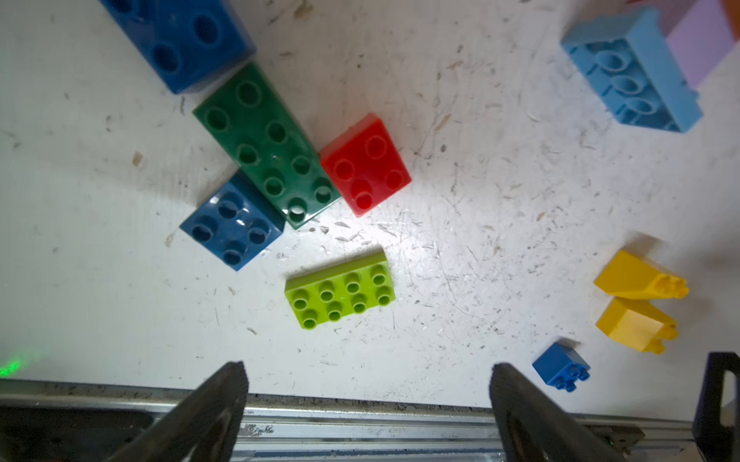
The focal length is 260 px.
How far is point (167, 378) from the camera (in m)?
0.176
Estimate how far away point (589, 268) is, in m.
0.198
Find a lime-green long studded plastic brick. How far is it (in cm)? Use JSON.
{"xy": [340, 294], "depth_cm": 15.7}
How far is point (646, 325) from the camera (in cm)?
20.7
